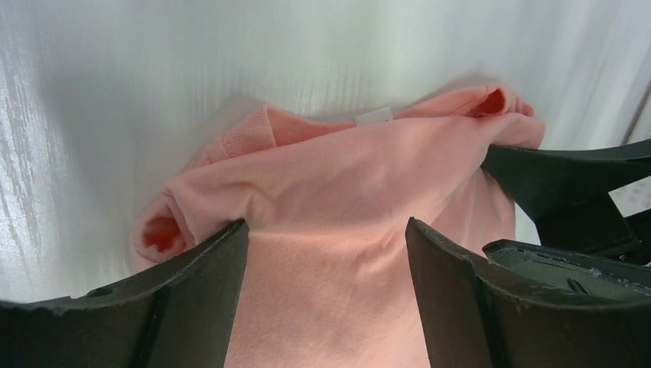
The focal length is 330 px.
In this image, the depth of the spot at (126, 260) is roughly 0.134m.
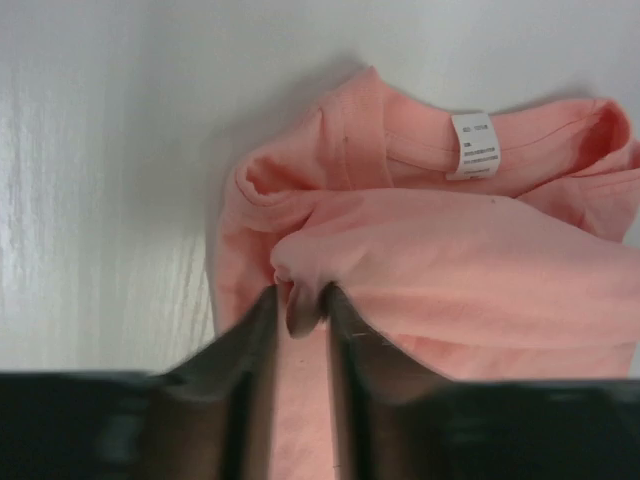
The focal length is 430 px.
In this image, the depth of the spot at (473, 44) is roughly 0.201m.
